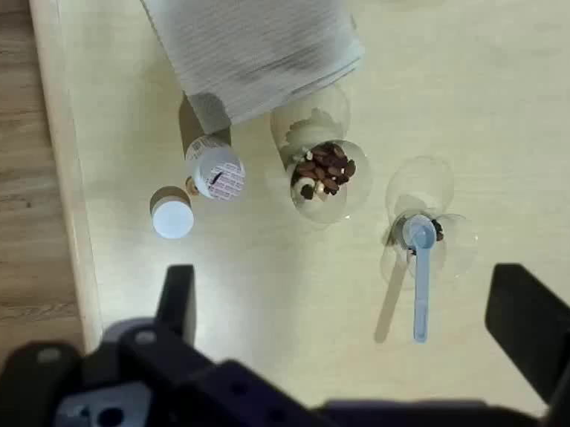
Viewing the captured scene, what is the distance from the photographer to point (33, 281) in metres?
1.363

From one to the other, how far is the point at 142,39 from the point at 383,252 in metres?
0.374

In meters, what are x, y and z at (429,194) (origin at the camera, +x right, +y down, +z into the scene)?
(0.173, -0.022, 0.675)

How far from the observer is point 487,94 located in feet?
2.134

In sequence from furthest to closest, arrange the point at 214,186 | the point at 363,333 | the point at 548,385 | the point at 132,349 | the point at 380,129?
1. the point at 363,333
2. the point at 380,129
3. the point at 214,186
4. the point at 548,385
5. the point at 132,349

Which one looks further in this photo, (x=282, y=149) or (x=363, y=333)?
(x=363, y=333)

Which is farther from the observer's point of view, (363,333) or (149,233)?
(363,333)

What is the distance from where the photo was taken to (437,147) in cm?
65.5

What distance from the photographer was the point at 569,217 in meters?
0.750

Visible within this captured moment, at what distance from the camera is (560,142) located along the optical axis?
705 millimetres

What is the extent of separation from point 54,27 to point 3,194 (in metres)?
0.918

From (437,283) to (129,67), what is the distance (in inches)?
18.25

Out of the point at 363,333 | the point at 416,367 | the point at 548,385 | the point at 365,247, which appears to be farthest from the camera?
the point at 416,367

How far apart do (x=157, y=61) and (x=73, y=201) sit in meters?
0.166

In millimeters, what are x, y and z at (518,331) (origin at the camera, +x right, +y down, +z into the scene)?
(61, 31, 149)

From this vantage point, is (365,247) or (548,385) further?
(365,247)

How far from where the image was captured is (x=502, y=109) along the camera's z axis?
26.11 inches

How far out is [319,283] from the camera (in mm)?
671

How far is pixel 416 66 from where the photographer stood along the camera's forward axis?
24.14 inches

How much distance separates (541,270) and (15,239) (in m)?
1.155

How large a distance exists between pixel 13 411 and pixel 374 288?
24.93 inches

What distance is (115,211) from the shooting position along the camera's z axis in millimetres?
565

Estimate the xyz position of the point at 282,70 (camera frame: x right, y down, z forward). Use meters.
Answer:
(-0.003, -0.142, 0.551)
